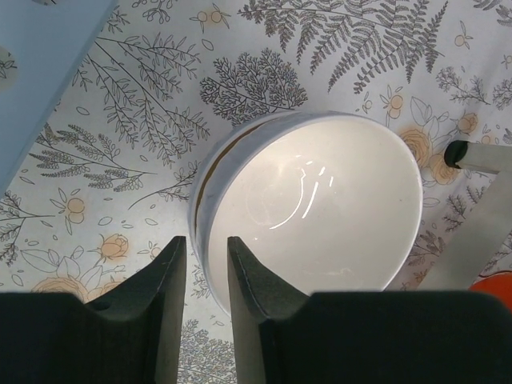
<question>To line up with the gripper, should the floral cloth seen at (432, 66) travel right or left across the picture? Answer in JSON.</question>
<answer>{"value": "left"}</answer>
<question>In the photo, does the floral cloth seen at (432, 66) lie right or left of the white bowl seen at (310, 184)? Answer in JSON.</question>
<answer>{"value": "right"}</answer>
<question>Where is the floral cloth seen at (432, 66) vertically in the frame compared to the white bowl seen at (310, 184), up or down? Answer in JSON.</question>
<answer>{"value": "up"}</answer>
